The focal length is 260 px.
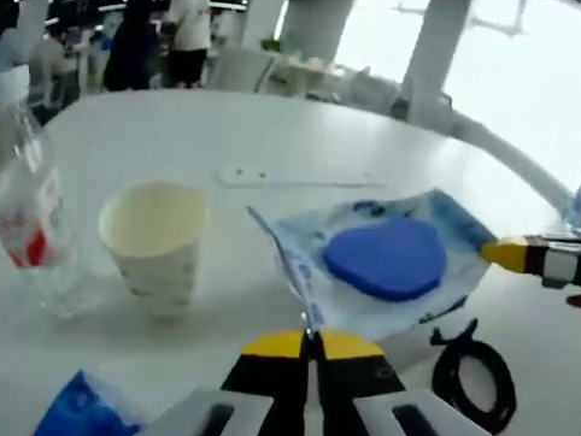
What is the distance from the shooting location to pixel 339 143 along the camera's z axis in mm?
554

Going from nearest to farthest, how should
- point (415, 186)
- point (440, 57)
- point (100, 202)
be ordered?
point (100, 202)
point (415, 186)
point (440, 57)

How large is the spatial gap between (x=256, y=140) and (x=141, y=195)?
0.337 m

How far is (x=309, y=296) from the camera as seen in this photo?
13.3 centimetres

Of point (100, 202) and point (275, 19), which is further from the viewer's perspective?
point (275, 19)

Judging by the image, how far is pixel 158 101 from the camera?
0.577 metres

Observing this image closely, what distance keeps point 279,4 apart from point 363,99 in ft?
12.587

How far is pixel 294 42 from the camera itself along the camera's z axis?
188.27 inches

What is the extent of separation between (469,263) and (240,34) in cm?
570.0

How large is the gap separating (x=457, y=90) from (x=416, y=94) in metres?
1.452

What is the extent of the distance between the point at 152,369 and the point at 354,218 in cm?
19.7

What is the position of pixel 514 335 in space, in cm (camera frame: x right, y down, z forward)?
(27.4, 14.7, 19.9)

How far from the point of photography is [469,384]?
151 millimetres

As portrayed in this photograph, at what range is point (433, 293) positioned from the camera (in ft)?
0.517

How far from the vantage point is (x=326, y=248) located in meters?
0.178

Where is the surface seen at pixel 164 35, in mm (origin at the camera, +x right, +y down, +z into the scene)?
(-1196, -1671, 1695)

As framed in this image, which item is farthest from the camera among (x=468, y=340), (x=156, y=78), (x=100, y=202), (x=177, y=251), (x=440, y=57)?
(x=440, y=57)

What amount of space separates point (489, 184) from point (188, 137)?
0.922m

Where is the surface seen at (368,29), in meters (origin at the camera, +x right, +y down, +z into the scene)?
(1.108, -2.852, 2.946)

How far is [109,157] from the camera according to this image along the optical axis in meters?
0.319

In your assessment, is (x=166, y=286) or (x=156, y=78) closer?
(x=166, y=286)

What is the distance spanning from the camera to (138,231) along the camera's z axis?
140 mm
